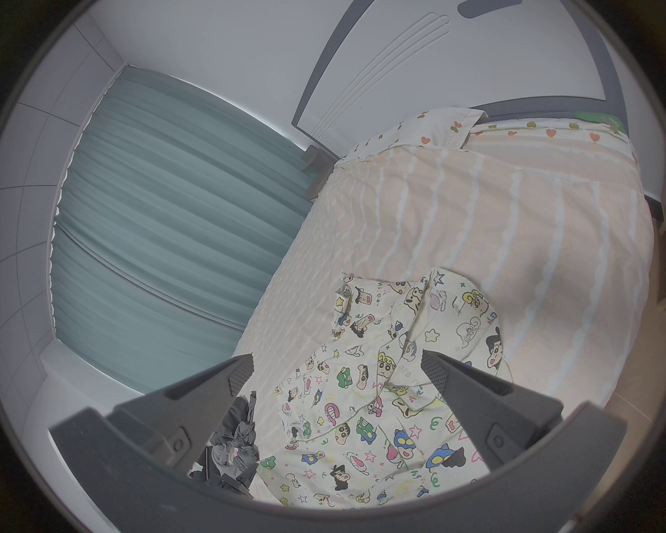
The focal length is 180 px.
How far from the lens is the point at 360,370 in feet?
1.109

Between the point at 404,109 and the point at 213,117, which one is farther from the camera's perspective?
the point at 213,117

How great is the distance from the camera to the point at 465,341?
201 millimetres

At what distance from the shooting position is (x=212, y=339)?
1512 millimetres

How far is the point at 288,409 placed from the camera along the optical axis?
458 millimetres

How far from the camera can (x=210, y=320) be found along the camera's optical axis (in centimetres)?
146.5

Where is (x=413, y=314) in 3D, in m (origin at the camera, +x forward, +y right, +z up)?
(0.287, 0.139, -0.081)

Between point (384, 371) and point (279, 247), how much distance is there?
1.462 metres

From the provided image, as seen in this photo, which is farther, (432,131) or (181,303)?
(181,303)

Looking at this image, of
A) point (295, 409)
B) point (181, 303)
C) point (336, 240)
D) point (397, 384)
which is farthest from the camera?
point (181, 303)

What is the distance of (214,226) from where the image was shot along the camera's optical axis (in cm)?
131.2

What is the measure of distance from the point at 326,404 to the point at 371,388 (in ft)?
0.475

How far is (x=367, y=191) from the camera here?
0.473m

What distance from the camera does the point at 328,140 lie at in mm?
1016

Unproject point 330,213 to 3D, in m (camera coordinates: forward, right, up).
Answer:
(0.778, -0.009, 0.237)

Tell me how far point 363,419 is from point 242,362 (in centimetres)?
33.0

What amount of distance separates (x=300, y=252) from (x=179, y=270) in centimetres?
118.2

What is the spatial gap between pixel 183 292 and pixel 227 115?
62.26 inches

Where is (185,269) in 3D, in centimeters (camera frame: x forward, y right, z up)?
(129.2, -127.6, -1.9)

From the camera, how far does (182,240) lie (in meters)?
1.224

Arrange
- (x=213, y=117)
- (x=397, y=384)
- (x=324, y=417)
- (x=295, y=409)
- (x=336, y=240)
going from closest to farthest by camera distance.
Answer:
(x=397, y=384)
(x=324, y=417)
(x=295, y=409)
(x=336, y=240)
(x=213, y=117)

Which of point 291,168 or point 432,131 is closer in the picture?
point 432,131

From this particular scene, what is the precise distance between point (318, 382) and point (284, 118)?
1.524 metres
